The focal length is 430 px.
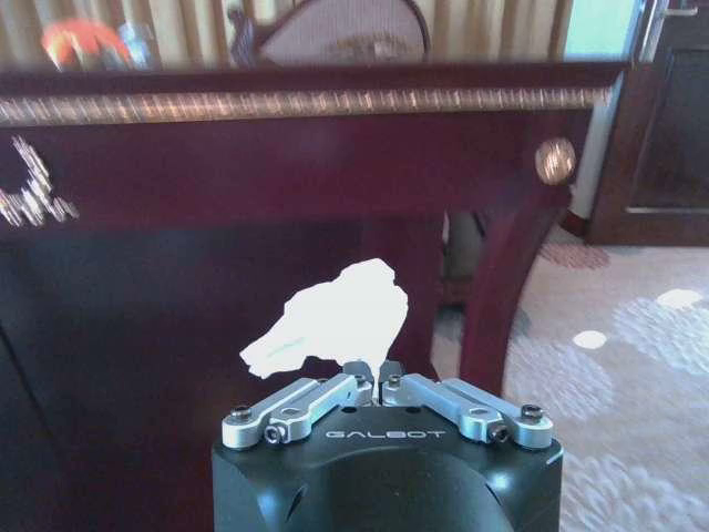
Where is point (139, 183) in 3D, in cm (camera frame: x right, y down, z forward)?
(-20.4, -8.2, 41.9)

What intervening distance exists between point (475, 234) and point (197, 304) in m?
0.824

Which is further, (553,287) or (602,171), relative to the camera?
(602,171)

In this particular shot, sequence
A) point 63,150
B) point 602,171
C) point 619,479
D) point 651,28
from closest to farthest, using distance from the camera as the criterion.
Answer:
1. point 63,150
2. point 619,479
3. point 651,28
4. point 602,171

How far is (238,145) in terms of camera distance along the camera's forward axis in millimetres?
412

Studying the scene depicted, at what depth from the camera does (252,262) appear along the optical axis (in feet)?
3.069

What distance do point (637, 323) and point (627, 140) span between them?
2.643ft

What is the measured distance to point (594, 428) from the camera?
1038 mm

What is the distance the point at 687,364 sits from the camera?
123.7cm

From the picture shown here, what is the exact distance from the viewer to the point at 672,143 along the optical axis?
1.746 m

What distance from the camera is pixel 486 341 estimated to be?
0.646 meters

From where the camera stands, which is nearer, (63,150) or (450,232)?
(63,150)

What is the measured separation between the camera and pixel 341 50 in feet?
5.170

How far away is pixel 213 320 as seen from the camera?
38.57 inches

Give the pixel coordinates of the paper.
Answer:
(328, 316)

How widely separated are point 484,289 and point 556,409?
2.257 feet

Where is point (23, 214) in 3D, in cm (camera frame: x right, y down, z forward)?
(-31.8, -5.3, 42.0)

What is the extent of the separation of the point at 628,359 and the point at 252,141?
130.7 centimetres
